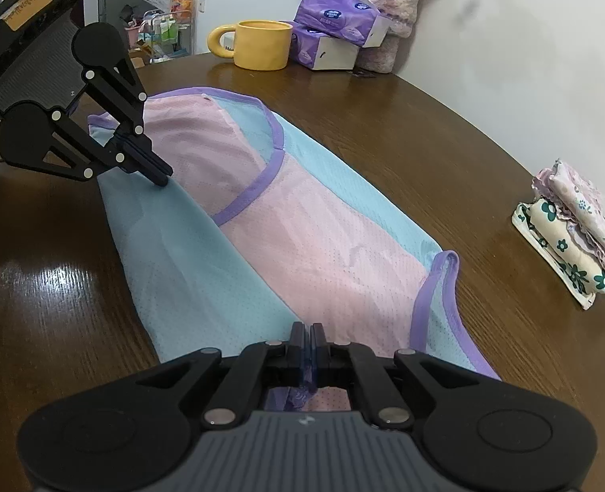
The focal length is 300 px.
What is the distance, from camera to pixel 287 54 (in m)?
0.43

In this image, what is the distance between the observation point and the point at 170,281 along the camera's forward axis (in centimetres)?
17.8

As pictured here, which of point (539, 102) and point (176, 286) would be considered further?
point (539, 102)

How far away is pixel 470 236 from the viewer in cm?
26.0

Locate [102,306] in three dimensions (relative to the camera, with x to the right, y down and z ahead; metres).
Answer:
(-0.131, 0.038, 0.160)

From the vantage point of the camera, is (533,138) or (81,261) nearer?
(81,261)

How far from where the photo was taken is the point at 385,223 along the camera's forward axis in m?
0.24

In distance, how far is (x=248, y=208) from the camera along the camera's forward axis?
0.742 ft

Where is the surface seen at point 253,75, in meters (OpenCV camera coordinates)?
(-0.078, -0.270, 0.411)

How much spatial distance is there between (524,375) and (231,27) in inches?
23.72

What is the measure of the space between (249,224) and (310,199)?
57 mm

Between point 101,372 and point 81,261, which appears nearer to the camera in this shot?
point 101,372

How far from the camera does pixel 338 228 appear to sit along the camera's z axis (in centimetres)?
22.8

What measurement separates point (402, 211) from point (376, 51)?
0.42 meters

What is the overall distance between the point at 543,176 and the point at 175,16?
1838 mm

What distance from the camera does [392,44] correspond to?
47.7 cm

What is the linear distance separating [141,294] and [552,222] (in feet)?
1.31

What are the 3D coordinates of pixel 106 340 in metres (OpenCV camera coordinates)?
(-0.121, 0.057, 0.148)

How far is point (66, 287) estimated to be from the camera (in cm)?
16.0

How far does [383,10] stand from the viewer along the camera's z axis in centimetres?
40.7

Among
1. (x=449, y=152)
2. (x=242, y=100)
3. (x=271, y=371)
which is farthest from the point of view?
(x=449, y=152)

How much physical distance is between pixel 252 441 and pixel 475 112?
621mm

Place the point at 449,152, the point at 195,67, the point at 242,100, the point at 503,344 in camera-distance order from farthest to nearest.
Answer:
1. the point at 195,67
2. the point at 449,152
3. the point at 242,100
4. the point at 503,344
